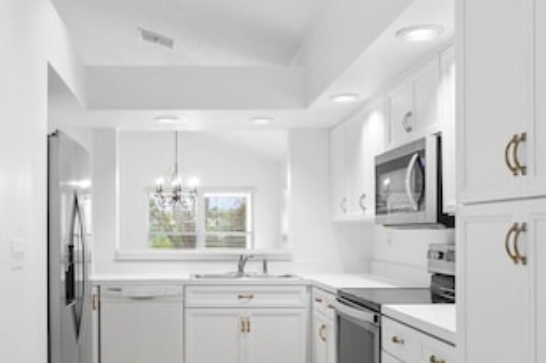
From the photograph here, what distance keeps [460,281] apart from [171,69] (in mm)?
2982

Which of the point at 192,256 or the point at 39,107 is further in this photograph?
the point at 192,256

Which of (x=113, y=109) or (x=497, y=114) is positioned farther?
(x=113, y=109)

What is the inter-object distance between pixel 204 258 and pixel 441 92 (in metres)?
2.76

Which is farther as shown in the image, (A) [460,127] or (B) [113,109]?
(B) [113,109]

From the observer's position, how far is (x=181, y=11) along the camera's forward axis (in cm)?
418

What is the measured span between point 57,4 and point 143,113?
1027 millimetres

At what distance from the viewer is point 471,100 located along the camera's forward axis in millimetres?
1960

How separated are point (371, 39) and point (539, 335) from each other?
1740 mm

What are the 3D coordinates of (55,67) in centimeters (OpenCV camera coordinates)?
(-113, -59, 307)

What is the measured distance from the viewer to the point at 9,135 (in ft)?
7.39

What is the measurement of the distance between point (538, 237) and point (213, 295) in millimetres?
3060

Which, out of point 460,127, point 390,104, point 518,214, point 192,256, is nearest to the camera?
point 518,214

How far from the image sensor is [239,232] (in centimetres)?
838

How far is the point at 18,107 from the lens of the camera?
2.36 metres

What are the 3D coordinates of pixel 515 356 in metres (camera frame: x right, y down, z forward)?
(0.64, 0.47, 1.67)

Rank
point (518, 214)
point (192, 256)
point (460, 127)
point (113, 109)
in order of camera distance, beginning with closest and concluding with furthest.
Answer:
point (518, 214), point (460, 127), point (113, 109), point (192, 256)

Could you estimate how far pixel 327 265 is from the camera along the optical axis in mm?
5050

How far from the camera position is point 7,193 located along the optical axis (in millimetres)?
2217

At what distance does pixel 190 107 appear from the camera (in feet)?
14.4

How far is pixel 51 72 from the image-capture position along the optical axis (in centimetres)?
309

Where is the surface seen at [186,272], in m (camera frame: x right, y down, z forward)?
(-0.72, 0.76, 4.93)

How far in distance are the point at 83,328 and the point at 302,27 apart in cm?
245
